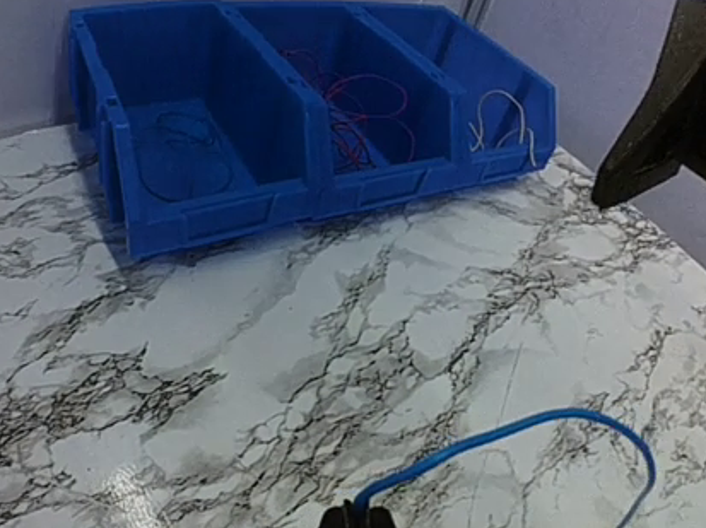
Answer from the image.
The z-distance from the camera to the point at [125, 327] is 38 cm.
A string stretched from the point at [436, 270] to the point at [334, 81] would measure 27 cm.
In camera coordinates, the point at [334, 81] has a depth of 63 cm.
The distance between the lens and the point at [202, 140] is 53 cm.
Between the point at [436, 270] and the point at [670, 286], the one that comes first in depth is the point at [436, 270].
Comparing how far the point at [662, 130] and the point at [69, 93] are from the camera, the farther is the point at [69, 93].
